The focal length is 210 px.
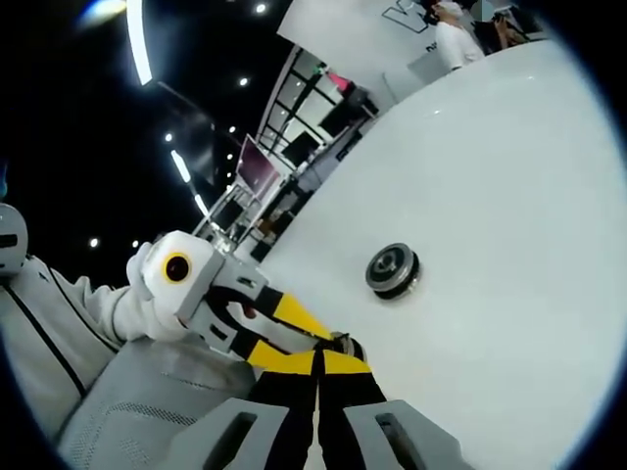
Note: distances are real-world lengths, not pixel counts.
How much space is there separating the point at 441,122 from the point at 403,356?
380 millimetres

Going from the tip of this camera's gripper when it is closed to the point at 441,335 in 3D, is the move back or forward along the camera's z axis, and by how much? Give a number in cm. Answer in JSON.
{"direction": "back", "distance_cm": 3.2}

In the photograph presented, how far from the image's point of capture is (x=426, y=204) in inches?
7.10

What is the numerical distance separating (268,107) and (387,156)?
4205 millimetres

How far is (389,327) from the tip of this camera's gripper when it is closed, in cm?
4.7

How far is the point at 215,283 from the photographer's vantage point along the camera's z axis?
18.0 centimetres

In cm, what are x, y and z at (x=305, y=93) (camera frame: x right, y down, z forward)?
(-19.7, -281.7, 296.1)

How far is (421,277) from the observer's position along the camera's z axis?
5.25 inches

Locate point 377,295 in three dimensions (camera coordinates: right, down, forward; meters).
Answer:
(0.047, 0.035, 0.150)

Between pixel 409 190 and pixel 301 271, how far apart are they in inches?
7.85

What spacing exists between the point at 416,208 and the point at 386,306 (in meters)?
0.109

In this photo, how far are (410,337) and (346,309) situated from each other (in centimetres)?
7.5

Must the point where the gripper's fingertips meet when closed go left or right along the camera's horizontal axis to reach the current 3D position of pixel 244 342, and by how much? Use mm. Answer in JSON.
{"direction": "left", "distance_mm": 58}

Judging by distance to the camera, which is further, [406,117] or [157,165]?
[157,165]

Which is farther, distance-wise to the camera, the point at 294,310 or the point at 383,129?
the point at 383,129

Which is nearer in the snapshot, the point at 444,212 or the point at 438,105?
the point at 444,212

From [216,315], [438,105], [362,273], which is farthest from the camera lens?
[438,105]

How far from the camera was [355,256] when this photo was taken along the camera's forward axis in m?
0.229

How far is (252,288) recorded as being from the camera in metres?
0.165

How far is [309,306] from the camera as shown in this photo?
23.2 cm

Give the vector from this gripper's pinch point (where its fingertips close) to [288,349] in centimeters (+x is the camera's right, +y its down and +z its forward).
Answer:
(-3.4, 4.6, 7.8)

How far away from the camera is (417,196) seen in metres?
0.201

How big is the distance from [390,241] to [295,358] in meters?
0.145

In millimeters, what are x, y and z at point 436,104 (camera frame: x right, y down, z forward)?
(303, -366, 359)

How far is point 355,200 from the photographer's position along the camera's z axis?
1.148ft

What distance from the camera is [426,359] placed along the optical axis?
9.0 centimetres

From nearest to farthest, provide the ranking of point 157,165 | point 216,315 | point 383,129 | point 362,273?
point 216,315 → point 362,273 → point 383,129 → point 157,165
